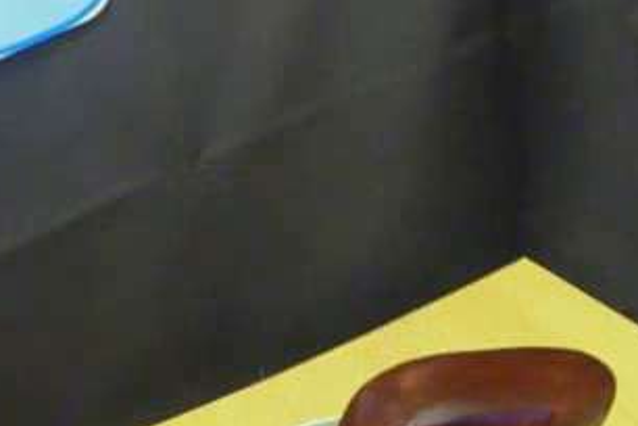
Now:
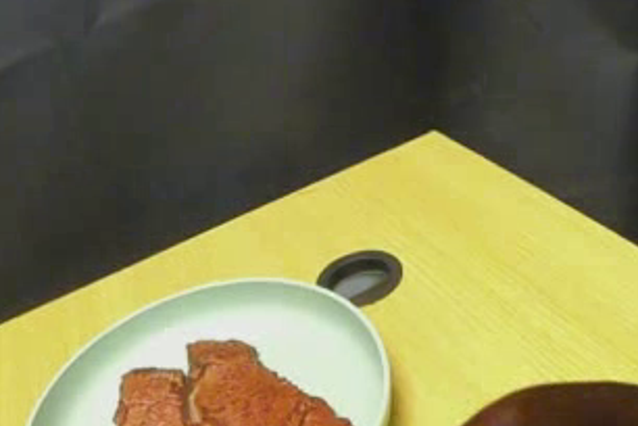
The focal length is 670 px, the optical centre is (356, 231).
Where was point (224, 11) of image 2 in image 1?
[324, 141]
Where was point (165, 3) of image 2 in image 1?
[269, 134]
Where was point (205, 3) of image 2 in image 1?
[307, 133]
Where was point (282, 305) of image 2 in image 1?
out of view
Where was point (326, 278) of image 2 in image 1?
hidden
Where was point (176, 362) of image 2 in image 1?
out of view
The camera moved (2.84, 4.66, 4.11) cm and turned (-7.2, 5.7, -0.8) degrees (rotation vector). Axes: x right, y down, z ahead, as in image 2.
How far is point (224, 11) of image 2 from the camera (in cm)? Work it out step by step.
Same point in image 1: (324, 141)
Lens distortion: too large to triangulate
Depth by eye: about 54.8 cm
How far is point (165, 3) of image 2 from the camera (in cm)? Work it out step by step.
Same point in image 1: (269, 134)
Lens distortion: too large to triangulate
Depth by eye: about 52.5 cm
